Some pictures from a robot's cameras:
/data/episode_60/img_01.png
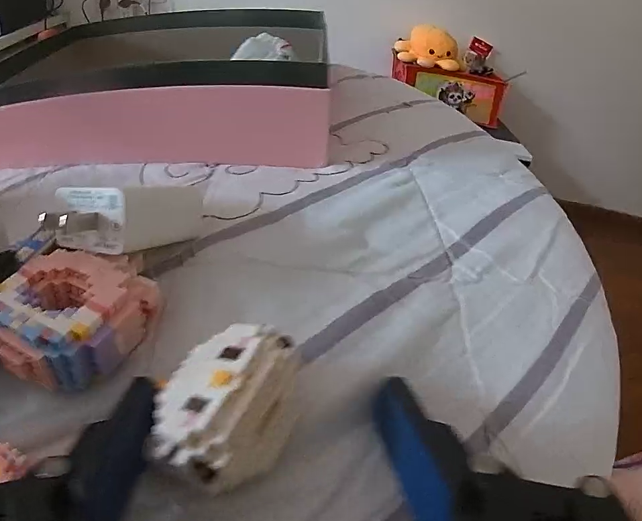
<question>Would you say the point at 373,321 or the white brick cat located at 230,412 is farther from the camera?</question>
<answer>the point at 373,321</answer>
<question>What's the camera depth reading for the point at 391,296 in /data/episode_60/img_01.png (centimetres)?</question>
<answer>around 15 cm</answer>
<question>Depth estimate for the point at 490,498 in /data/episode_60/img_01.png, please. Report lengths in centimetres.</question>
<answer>around 6 cm</answer>
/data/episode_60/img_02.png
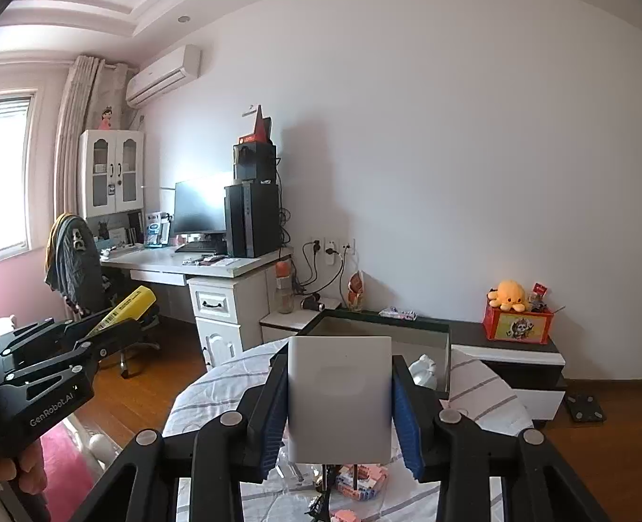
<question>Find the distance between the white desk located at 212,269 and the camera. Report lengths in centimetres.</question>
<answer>around 124 cm</answer>
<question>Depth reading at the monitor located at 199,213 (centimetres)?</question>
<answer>around 170 cm</answer>
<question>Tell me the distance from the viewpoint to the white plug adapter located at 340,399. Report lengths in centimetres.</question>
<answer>around 10 cm</answer>
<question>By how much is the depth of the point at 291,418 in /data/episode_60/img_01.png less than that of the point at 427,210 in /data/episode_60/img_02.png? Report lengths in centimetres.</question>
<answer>126 cm</answer>
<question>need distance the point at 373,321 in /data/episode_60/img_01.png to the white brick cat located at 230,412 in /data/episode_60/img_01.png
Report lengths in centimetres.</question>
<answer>around 7 cm</answer>
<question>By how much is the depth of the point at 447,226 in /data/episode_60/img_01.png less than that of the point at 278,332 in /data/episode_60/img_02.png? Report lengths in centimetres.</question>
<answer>117 cm</answer>
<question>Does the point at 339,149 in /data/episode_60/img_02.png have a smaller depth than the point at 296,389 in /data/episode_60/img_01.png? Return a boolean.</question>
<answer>false</answer>
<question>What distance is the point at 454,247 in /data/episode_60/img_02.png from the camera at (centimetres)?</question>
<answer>around 134 cm</answer>
